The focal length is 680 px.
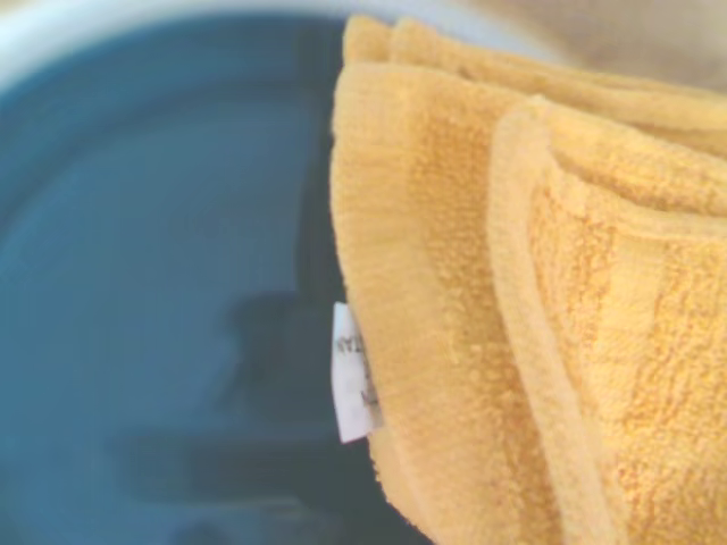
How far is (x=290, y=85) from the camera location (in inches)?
7.70

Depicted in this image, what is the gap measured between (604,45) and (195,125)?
0.130 m

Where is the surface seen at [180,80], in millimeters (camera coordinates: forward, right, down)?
(190, -54, -55)

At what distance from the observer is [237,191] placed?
192mm

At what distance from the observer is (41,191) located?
18.3 cm

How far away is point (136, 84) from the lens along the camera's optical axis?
0.188 meters

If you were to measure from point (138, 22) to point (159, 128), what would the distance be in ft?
0.097

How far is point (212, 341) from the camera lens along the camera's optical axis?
188 mm

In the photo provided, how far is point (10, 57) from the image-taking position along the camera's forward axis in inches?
7.12

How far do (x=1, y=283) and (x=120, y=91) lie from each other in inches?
2.36

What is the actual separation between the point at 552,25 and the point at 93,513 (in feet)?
0.638

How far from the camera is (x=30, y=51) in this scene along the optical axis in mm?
182

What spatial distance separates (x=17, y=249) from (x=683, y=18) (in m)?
0.214

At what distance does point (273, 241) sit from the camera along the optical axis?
193 mm

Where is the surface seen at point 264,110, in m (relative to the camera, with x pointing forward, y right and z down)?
(0.194, -0.031, -0.047)

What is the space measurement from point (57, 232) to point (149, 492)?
0.074m

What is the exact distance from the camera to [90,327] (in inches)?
7.23

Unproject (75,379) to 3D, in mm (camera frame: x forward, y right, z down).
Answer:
(182, -79, 27)
